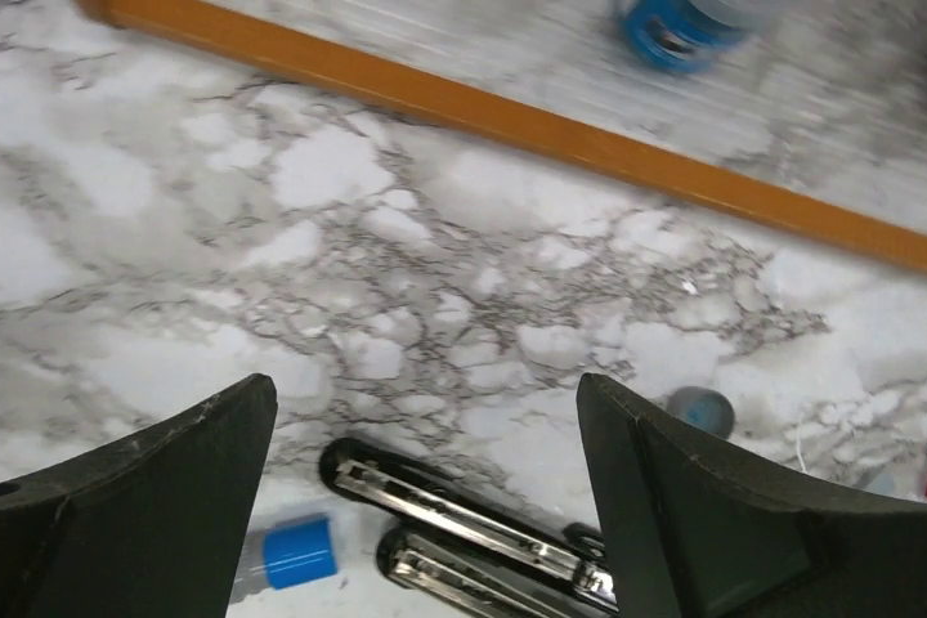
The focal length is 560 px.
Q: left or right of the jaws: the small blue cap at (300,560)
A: left
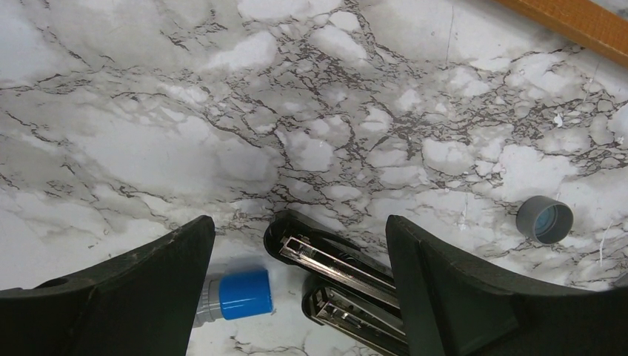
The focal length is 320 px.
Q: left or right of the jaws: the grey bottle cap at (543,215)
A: right
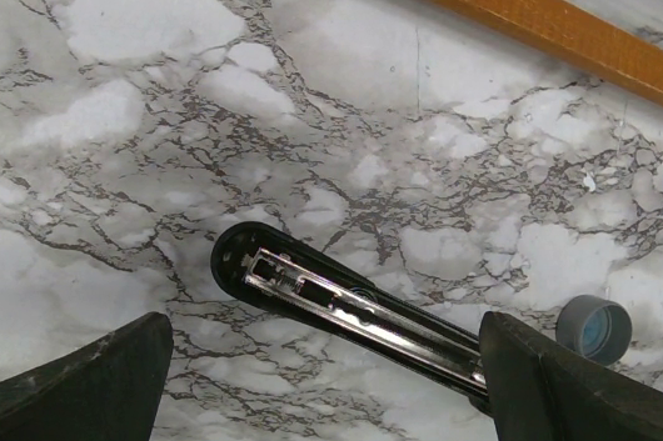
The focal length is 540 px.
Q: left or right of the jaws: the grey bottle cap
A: right
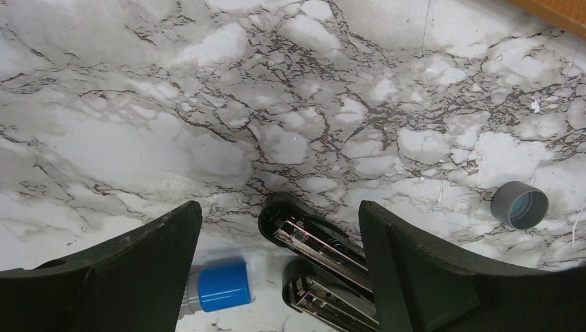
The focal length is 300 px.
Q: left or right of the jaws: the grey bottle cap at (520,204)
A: right
